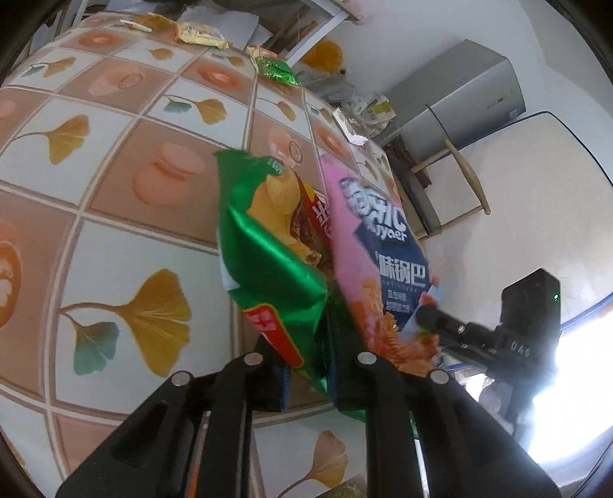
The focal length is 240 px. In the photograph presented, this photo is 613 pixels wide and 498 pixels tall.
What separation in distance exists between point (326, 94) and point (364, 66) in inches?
36.44

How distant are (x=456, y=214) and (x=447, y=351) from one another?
149.8 centimetres

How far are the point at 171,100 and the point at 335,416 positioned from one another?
0.298 meters

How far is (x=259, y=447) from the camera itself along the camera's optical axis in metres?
0.099

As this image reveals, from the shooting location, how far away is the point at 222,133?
0.604 feet

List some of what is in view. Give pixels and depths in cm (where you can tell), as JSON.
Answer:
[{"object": "wooden stool", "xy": [459, 172]}, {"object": "green chip bag", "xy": [267, 261], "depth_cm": 7.4}, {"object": "tiled table", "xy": [114, 249], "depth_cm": 9.4}, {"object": "grey cabinet", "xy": [459, 100], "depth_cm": 115.9}]

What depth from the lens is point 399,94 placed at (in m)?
1.537

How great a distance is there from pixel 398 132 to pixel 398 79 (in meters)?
0.682

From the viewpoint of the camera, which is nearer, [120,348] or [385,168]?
[120,348]

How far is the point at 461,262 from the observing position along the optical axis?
48.20 inches

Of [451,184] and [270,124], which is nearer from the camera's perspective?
[270,124]

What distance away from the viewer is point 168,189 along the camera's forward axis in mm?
130

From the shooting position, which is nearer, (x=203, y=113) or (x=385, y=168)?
(x=203, y=113)

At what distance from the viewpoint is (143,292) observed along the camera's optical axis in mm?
99

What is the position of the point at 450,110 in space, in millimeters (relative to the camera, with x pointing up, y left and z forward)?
(1090, -1077, 1258)

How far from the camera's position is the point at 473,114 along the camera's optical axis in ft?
4.015

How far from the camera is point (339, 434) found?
5.35 inches

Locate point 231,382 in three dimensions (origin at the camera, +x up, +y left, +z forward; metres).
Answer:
(-0.040, 0.024, 0.065)
